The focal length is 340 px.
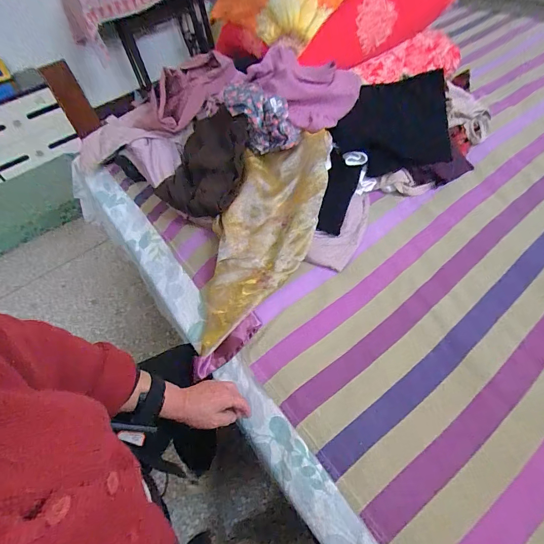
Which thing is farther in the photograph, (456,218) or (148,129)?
(148,129)

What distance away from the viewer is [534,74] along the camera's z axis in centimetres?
112.7

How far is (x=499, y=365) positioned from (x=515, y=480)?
0.539ft

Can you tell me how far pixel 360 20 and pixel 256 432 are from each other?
1028 millimetres

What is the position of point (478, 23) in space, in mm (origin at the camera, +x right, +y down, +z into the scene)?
(854, -1026, 1393)

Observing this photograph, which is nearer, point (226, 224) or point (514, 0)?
point (226, 224)

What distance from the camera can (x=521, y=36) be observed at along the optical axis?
52.88 inches

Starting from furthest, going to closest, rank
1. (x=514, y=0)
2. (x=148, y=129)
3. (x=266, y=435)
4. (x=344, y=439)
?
(x=514, y=0) > (x=148, y=129) > (x=266, y=435) > (x=344, y=439)

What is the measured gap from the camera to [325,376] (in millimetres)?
563

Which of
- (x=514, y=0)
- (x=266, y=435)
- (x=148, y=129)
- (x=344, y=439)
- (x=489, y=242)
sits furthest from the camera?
(x=514, y=0)

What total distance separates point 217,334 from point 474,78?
1.152 meters

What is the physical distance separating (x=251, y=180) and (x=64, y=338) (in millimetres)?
505

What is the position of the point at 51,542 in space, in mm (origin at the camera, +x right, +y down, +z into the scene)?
(-129, 159, 198)

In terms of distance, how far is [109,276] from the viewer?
1587 mm

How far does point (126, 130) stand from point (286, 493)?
1.086m

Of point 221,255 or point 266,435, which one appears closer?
point 266,435

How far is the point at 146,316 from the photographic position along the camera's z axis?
4.563ft

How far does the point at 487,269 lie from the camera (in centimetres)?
66.0

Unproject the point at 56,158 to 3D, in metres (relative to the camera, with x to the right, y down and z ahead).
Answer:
(-1.533, -0.811, 2.405)

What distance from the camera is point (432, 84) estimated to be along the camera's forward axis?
0.827m

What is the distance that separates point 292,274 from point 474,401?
370 mm

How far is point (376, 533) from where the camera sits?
0.431 metres

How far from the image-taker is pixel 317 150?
767 mm
